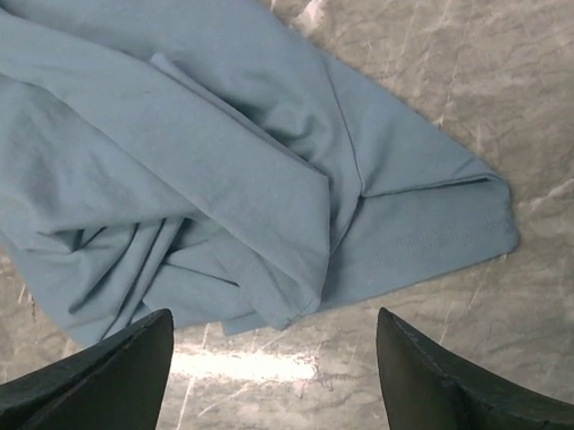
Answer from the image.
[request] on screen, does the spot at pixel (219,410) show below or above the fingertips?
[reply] below
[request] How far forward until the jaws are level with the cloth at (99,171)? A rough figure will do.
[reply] 6 in
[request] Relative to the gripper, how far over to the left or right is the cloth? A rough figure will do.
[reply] 5 in left
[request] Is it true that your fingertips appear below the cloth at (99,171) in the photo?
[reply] yes
